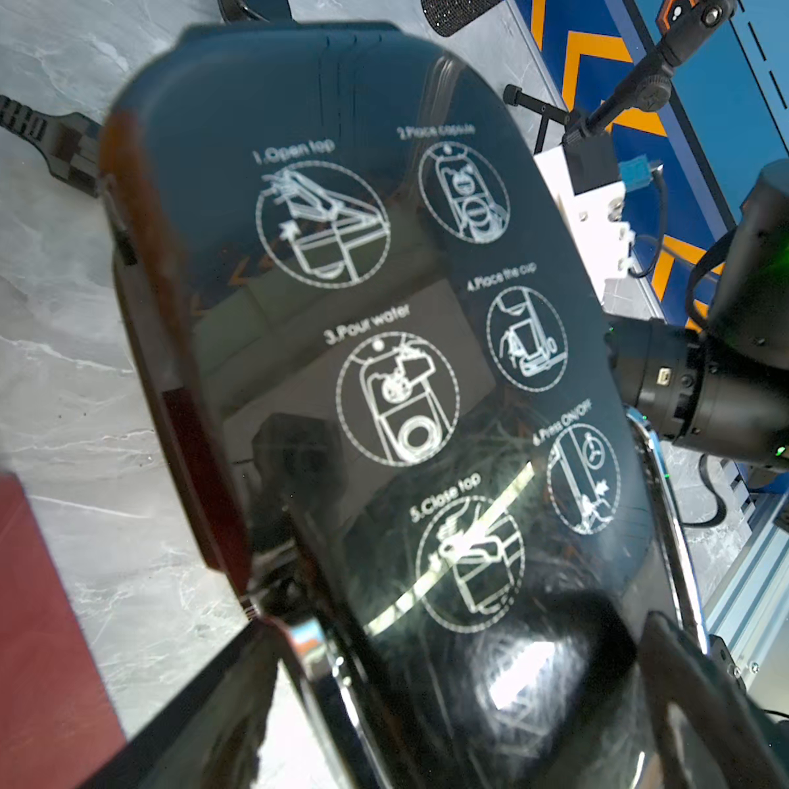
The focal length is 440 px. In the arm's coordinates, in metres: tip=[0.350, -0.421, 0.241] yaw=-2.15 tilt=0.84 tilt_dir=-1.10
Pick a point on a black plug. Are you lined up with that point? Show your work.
Black plug: pixel (64, 138)
Going straight down, the gripper lands at: (461, 637)
Error right in the picture ≈ -0.140 m
Error up in the picture ≈ 0.207 m
Picture right, in the arm's axes = (cos(yaw), sin(yaw)) = (cos(-2.15), sin(-2.15)) = (-0.547, -0.837)
Picture up, in the arm's axes = (-sin(yaw), cos(yaw)) = (0.837, -0.547)
Move = error right · picture right + error up · picture up = -0.140 · (-0.547, -0.837) + 0.207 · (0.837, -0.547) = (0.250, 0.004) m
Target = tip + move = (0.350, -0.421) + (0.250, 0.004) = (0.600, -0.417) m
Length of the move = √(0.250² + 0.004²) = 0.250 m
Lined up (within 0.02 m)? 0.250 ≥ 0.02, so no
